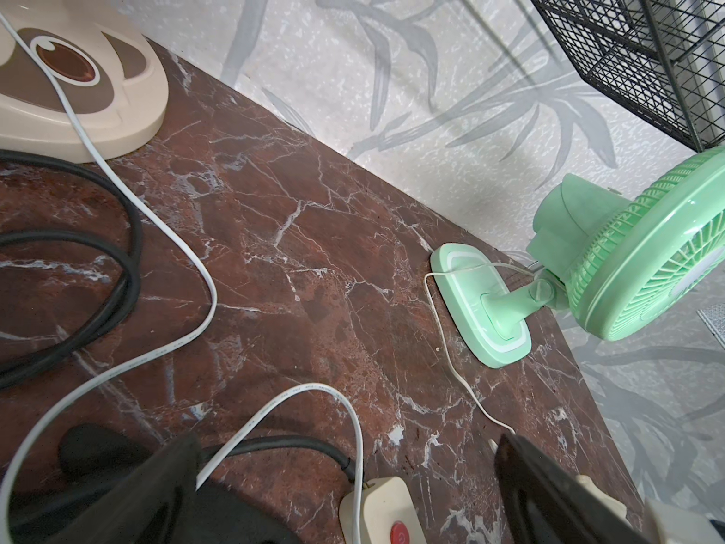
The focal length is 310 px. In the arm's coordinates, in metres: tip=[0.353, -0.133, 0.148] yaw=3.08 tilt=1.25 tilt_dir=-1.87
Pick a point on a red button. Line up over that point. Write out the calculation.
Red button: at (403, 536)
Going straight down, the gripper lands at: (216, 499)
Gap right in the image ≈ 0.124 m
Gap up in the image ≈ -0.012 m
Image right, in the arm's axes = (cos(yaw), sin(yaw)) = (cos(3.08), sin(3.08)) = (-0.998, 0.062)
Image up, in the arm's axes = (-sin(yaw), cos(yaw)) = (-0.062, -0.998)
Move = gap right × image right + gap up × image up = 0.124 × (-0.998, 0.062) + (-0.012) × (-0.062, -0.998) = (-0.123, 0.020) m
Target = tip + move = (0.353, -0.133) + (-0.123, 0.020) = (0.230, -0.113) m
Length of the move = √((-0.123)² + 0.020²) = 0.125 m
Lined up already (within 0.02 m)? 0.125 ≥ 0.02, so no
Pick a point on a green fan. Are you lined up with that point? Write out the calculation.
Green fan: at (624, 255)
Going straight down, the gripper lands at: (216, 499)
Gap right in the image ≈ 0.270 m
Gap up in the image ≈ 0.178 m
Image right, in the arm's axes = (cos(yaw), sin(yaw)) = (cos(3.08), sin(3.08)) = (-0.998, 0.062)
Image up, in the arm's axes = (-sin(yaw), cos(yaw)) = (-0.062, -0.998)
Move = gap right × image right + gap up × image up = 0.270 × (-0.998, 0.062) + 0.178 × (-0.062, -0.998) = (-0.280, -0.161) m
Target = tip + move = (0.353, -0.133) + (-0.280, -0.161) = (0.073, -0.294) m
Length of the move = √((-0.280)² + (-0.161)²) = 0.323 m
Lined up (within 0.02 m)? 0.323 ≥ 0.02, so no
